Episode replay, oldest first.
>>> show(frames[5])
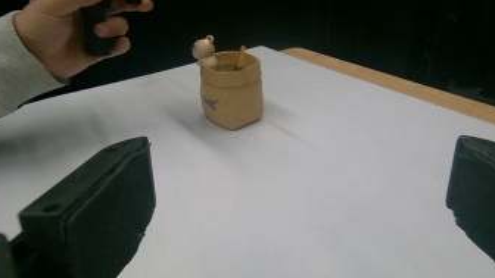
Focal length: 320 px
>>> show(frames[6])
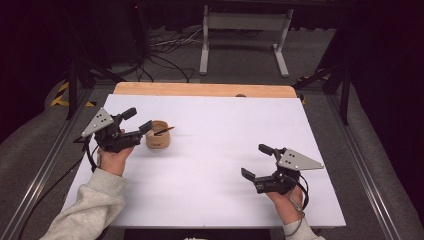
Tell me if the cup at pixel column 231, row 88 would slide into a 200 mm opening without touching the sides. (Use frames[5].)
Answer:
yes
